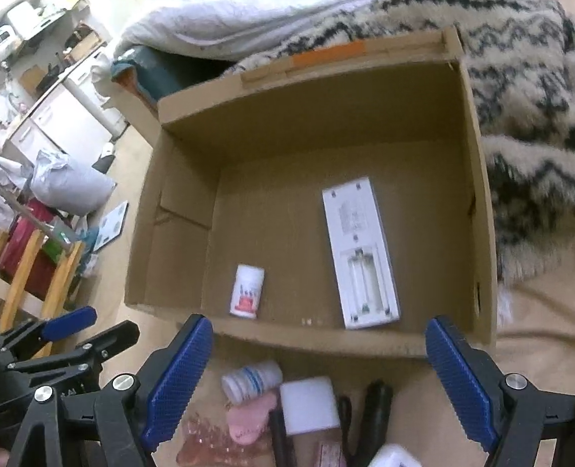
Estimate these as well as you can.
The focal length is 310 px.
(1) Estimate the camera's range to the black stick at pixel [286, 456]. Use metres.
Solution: Looks like 0.197 metres.
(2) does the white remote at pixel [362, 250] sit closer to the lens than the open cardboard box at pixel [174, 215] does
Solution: yes
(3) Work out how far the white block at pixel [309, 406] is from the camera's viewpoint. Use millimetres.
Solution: About 207 millimetres from the camera.
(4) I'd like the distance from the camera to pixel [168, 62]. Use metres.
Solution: 0.556 metres from the camera.
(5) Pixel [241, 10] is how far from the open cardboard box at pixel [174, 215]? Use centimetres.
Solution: 43.7 centimetres
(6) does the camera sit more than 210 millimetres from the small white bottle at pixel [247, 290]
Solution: yes
